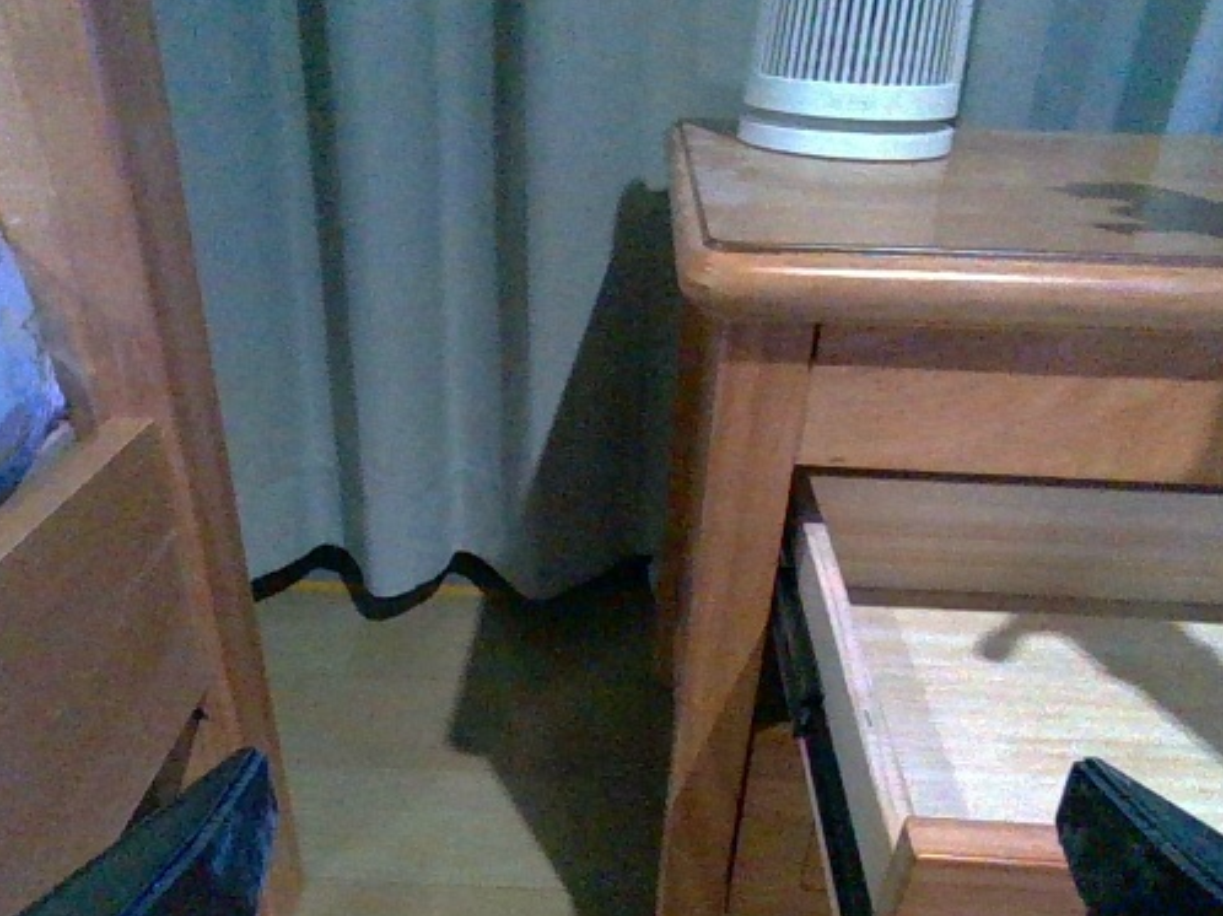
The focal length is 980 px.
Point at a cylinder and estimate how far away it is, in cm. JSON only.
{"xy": [858, 57], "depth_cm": 53.6}
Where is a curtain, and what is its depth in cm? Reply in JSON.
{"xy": [406, 278], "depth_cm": 82.9}
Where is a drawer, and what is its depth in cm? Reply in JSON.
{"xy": [870, 769], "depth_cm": 26.8}
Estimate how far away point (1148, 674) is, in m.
0.416
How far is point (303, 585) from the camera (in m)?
1.076
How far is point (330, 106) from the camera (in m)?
0.779
